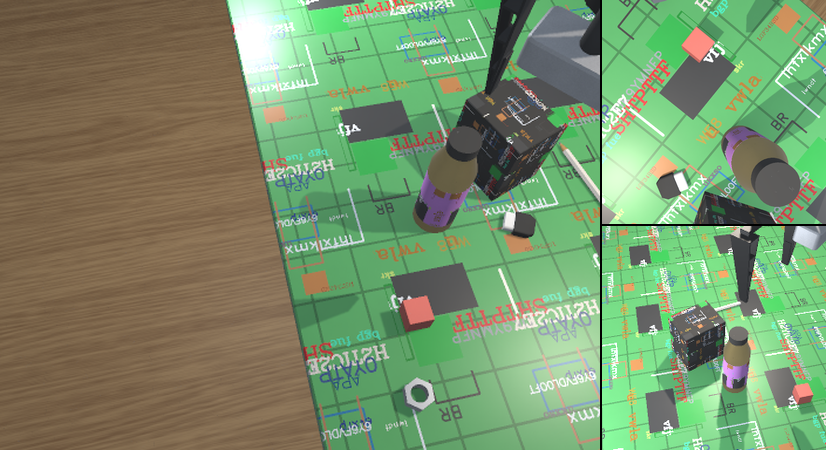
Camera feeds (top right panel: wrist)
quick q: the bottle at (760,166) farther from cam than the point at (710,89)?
No.
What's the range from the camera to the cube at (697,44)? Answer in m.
0.282 metres.
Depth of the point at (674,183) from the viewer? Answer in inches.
12.0 inches.
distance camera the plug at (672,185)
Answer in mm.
306 millimetres.
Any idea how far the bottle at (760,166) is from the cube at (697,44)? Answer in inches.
6.1 inches.
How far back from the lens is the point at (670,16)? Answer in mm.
303 millimetres.
